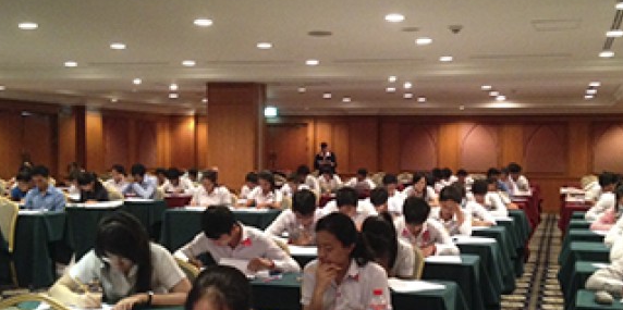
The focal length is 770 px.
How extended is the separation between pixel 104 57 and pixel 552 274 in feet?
24.6

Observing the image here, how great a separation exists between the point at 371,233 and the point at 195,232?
243 inches

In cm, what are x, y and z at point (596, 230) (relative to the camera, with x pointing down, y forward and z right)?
(79, 796, 298)

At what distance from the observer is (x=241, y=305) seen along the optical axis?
2.35 meters

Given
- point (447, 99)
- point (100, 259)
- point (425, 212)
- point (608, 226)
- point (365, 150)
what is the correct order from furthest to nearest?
point (365, 150) > point (447, 99) > point (608, 226) > point (425, 212) > point (100, 259)

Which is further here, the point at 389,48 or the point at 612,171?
the point at 612,171

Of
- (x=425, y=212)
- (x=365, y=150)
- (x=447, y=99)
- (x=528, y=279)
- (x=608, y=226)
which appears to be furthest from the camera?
(x=365, y=150)

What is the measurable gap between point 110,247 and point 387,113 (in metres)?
20.0

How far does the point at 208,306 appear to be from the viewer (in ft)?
7.60

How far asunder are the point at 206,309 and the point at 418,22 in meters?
6.80

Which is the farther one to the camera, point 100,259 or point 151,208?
point 151,208

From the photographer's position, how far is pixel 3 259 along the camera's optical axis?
8546 mm

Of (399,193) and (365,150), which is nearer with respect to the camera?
(399,193)

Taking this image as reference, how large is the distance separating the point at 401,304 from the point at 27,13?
6155 millimetres

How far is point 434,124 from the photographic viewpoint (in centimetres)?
2340

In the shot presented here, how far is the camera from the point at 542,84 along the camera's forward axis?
51.6 ft

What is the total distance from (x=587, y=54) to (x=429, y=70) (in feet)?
7.99

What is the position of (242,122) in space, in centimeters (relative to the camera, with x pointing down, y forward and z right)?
(-60, 1421, -126)

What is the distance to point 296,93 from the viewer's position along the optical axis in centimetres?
1784

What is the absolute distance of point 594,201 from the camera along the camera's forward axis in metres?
12.6

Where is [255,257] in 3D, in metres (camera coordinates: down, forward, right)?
(0.69, 5.19, -0.38)

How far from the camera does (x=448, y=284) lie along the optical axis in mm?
4717

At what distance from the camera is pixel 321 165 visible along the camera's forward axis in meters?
20.3
